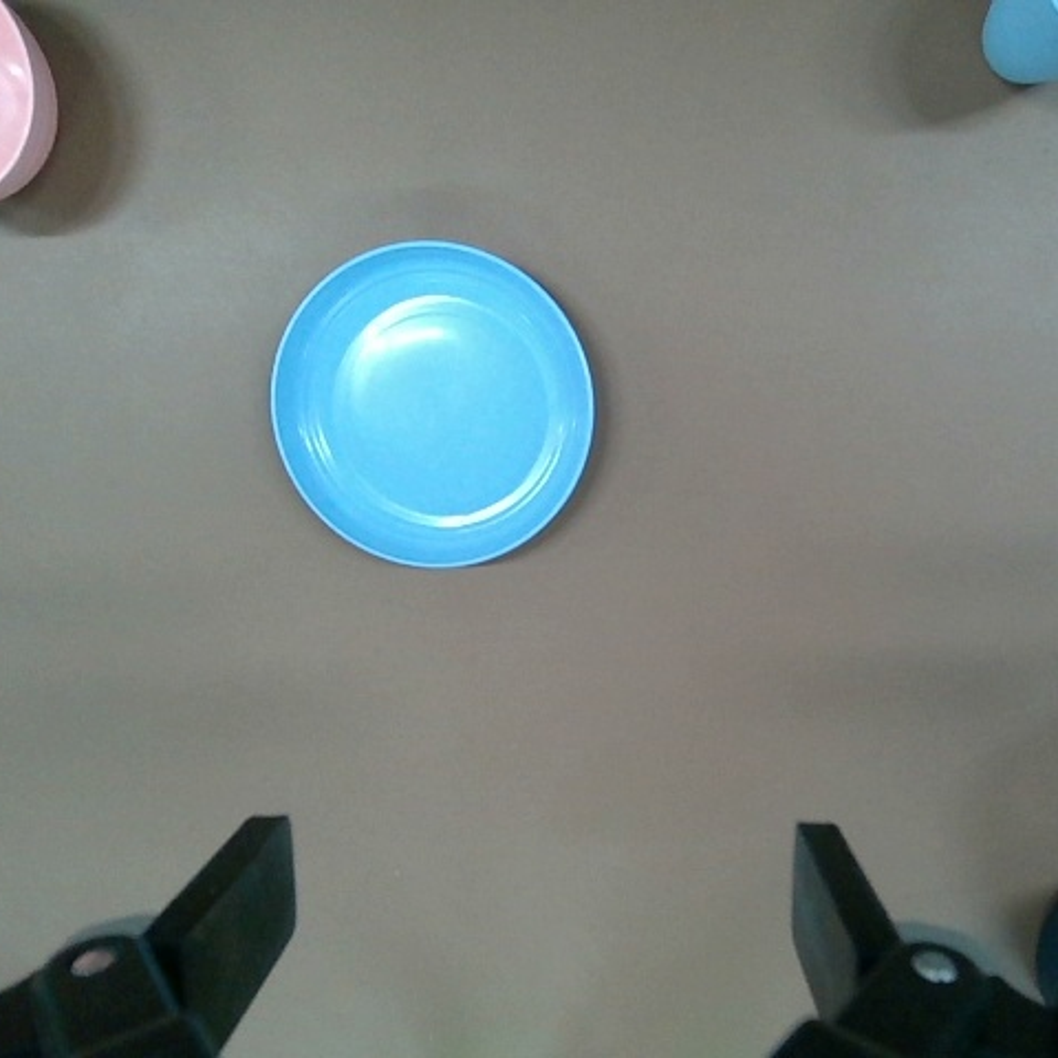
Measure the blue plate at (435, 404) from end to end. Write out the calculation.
Actual span ≈ 20.2 cm
Endpoints: (433, 241), (433, 567)
Apparent span = 567 − 241 = 326 px
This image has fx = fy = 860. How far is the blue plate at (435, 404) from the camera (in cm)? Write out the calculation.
Distance = focal length × actual span ÷ apparent span = 860 × 20.2 ÷ 326 = 53.3 cm
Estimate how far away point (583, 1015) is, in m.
0.627
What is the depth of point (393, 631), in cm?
57.7
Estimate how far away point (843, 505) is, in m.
0.552
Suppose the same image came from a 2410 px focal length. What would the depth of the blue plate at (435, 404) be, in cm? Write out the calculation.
Distance = focal length × actual span ÷ apparent span = 2410 × 20.2 ÷ 326 = 149.3 cm
